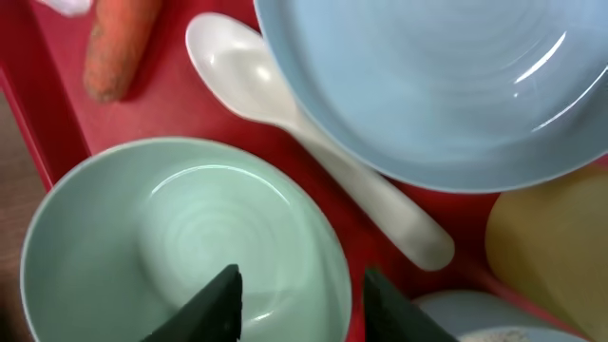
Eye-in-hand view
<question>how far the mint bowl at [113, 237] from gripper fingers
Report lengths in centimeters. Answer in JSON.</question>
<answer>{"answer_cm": 8.8}</answer>
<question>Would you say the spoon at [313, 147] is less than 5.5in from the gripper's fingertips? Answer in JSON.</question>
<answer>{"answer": true}</answer>
